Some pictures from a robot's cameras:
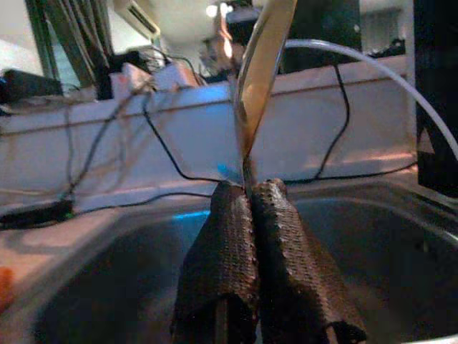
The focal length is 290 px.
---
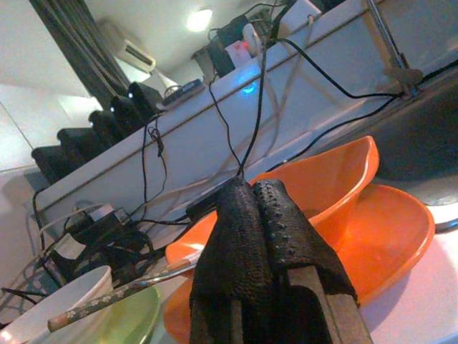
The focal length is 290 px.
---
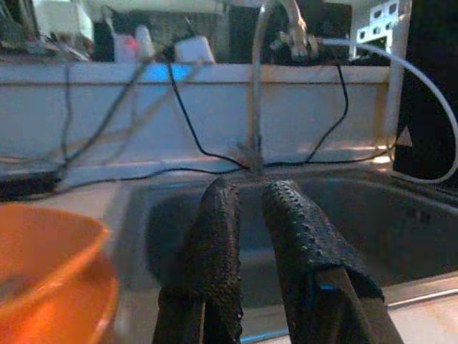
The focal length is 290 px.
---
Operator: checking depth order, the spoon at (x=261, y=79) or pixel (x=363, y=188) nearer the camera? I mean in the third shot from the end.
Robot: the spoon at (x=261, y=79)
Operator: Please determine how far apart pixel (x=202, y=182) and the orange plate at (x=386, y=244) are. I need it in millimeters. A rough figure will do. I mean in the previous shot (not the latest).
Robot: approximately 485 mm
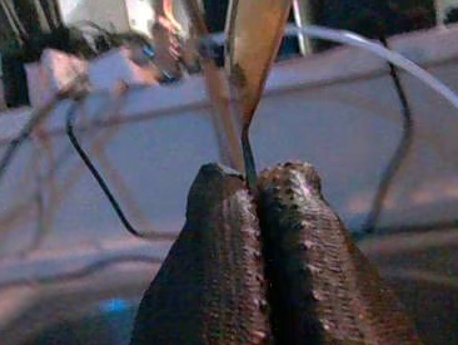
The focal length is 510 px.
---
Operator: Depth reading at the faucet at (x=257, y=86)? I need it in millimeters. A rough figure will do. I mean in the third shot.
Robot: approximately 572 mm
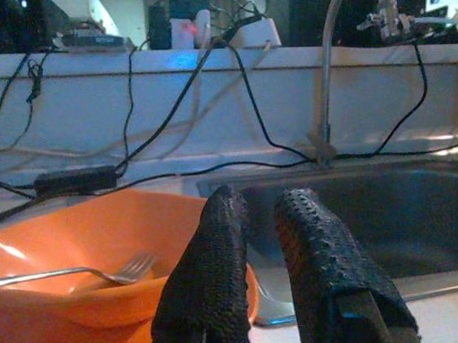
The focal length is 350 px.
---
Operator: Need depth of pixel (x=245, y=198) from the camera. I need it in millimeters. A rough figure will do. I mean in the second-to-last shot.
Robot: approximately 84 mm
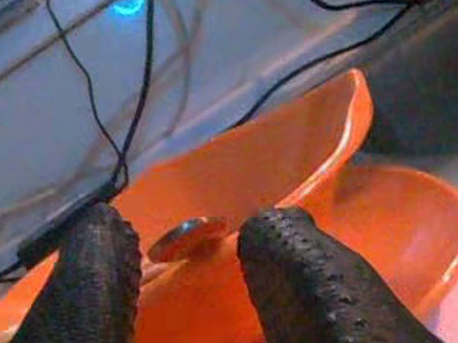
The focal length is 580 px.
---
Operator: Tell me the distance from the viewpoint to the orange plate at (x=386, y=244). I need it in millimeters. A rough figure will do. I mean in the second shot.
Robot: approximately 190 mm
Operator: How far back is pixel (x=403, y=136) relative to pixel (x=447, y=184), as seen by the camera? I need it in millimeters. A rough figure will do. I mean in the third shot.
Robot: approximately 79 mm
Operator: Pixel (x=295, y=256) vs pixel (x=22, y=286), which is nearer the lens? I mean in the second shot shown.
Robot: pixel (x=295, y=256)
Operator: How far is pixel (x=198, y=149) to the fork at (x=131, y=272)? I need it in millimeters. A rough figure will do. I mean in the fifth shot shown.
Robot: approximately 395 mm
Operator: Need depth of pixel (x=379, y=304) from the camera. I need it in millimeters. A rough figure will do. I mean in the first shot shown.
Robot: approximately 440 mm
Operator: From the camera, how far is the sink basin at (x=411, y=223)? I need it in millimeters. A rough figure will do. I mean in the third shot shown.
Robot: approximately 493 mm
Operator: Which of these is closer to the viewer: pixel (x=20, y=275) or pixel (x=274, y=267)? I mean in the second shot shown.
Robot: pixel (x=274, y=267)
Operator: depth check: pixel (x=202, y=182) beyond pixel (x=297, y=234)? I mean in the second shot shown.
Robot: yes
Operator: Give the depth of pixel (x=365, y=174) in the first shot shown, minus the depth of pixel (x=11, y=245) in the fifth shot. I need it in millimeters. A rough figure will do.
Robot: 320 mm
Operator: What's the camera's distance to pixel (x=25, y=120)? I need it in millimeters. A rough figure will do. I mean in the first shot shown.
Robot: approximately 595 mm
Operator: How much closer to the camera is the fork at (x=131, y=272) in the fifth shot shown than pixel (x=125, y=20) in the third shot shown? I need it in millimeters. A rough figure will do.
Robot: 285 mm
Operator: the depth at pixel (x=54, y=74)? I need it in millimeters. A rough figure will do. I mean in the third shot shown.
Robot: approximately 504 mm
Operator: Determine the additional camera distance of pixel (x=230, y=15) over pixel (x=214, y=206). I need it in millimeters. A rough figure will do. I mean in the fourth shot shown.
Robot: approximately 21 mm
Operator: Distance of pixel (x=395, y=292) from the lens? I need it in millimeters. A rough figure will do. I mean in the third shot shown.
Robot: approximately 243 mm
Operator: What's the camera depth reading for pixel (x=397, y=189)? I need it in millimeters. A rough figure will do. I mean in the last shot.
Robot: approximately 242 mm
